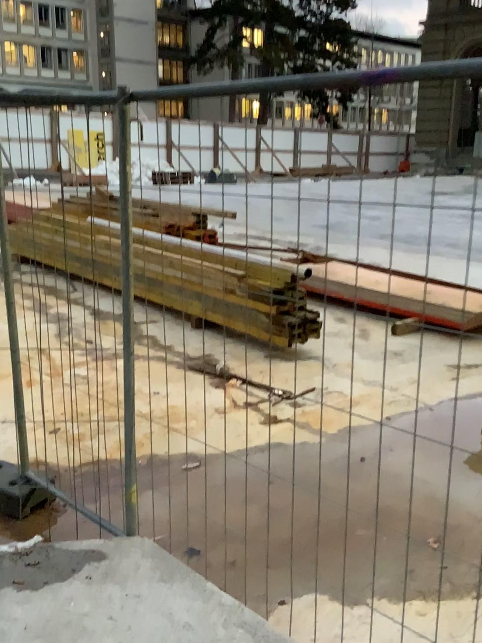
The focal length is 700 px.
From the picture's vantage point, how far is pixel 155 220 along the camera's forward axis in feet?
7.92

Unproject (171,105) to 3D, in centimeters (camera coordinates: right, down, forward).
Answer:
(-22, -70, 229)

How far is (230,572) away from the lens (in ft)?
9.36

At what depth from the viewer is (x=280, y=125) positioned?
1.97 metres

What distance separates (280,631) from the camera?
102 inches

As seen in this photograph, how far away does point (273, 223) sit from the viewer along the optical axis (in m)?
2.04

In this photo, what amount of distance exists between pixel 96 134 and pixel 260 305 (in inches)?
39.0

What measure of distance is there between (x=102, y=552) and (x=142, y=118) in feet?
5.23

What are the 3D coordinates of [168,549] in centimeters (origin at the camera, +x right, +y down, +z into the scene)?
(-34, 105, 321)

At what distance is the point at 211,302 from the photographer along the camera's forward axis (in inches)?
91.6

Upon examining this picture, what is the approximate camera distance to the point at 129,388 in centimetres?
264

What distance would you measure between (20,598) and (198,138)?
65.9 inches

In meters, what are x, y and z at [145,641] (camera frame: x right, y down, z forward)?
(-0.30, 1.00, 2.17)

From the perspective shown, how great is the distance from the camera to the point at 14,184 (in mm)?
3080

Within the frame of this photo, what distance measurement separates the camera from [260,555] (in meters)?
2.93

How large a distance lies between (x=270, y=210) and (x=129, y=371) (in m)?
0.92

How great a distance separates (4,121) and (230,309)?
4.90 ft
